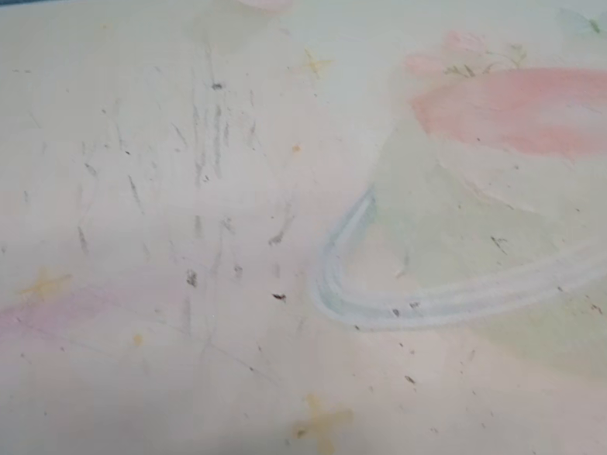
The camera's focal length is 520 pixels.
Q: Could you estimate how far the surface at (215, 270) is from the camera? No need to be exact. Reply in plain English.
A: From the lens, the surface at (215, 270) is about 0.24 m away.
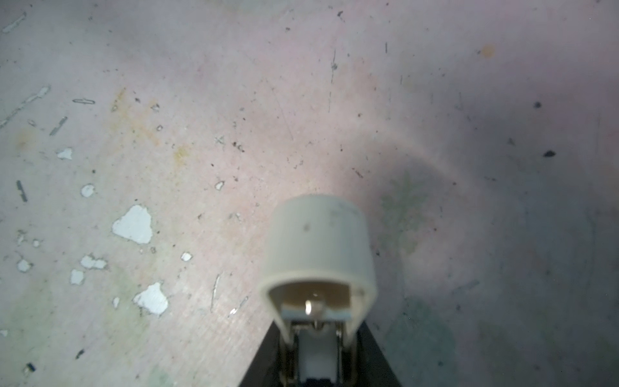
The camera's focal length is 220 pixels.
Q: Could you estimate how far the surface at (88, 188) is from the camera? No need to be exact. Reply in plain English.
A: From the lens, the surface at (88, 188) is about 0.11 m away.
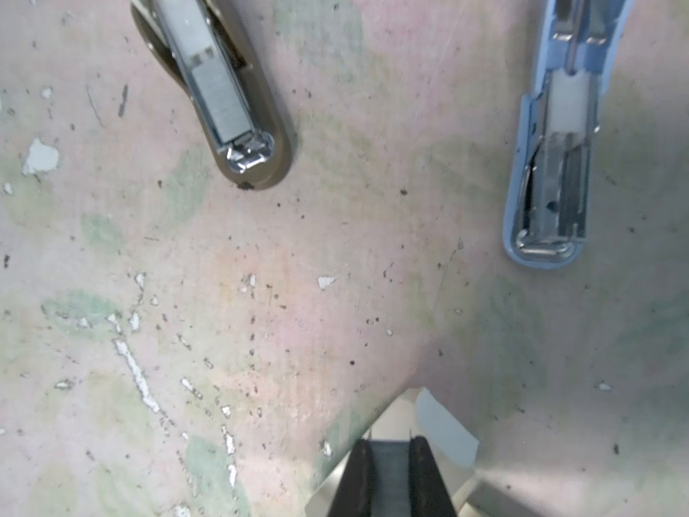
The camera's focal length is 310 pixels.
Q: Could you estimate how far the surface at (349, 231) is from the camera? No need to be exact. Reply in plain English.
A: From the lens, the surface at (349, 231) is about 0.13 m away.
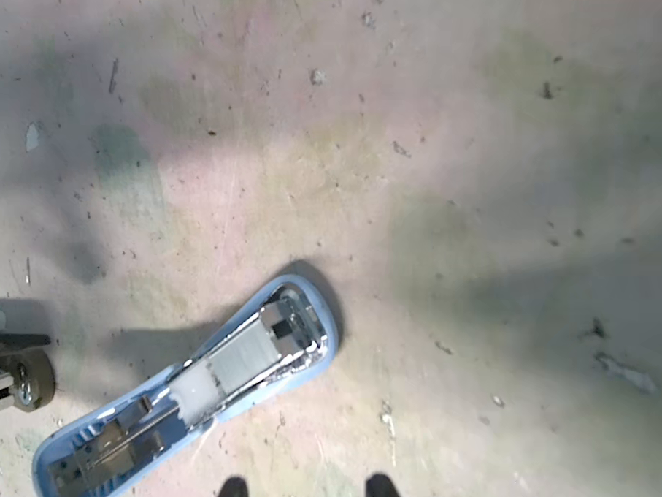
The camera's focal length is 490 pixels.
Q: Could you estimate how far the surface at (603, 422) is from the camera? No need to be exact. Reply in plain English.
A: From the lens, the surface at (603, 422) is about 0.12 m away.
